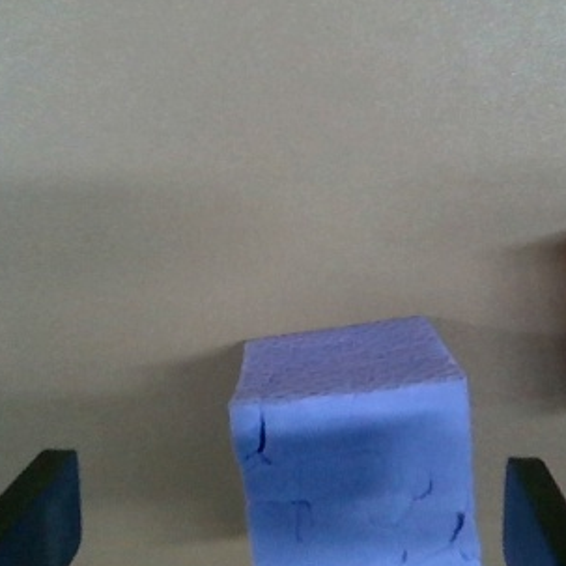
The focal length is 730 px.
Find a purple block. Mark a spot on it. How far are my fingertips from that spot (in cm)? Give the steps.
Where the fingertips would meet: pixel (293, 494), depth ≈ 16.4 cm
Purple block: pixel (346, 417), depth ≈ 17.7 cm
Ahead = object depth - fingertip depth = 17.7 - 16.4 = 1.3 cm
Right of the fingertips ≈ 1.2 cm
Down from the fingertips ≈ -1.4 cm
Distance = sqrt(ahead^2 + right^2 + down^2) = sqrt(1.3^2 + 1.2^2 + (-1.4)^2) = 2.3 cm
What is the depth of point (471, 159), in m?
0.23
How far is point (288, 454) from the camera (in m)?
0.18
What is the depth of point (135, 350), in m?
0.23
